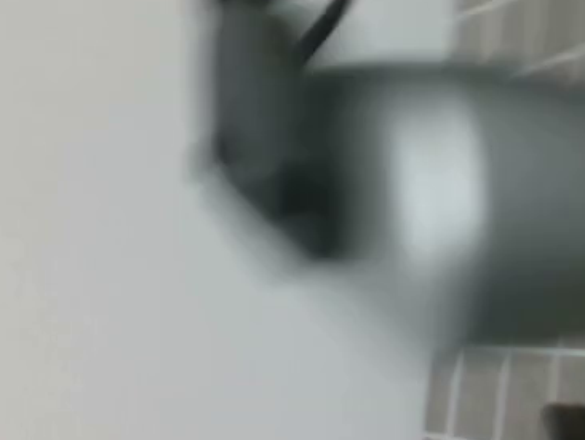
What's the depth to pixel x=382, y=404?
It's roughly 52.8 cm from the lens.
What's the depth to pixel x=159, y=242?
It's roughly 48.2 cm from the lens.
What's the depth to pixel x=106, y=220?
It's roughly 47.3 cm from the lens.
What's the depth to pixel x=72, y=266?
It's roughly 46.3 cm from the lens.
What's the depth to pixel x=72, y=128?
It's roughly 47.7 cm from the lens.
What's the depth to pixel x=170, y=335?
It's roughly 47.7 cm from the lens.
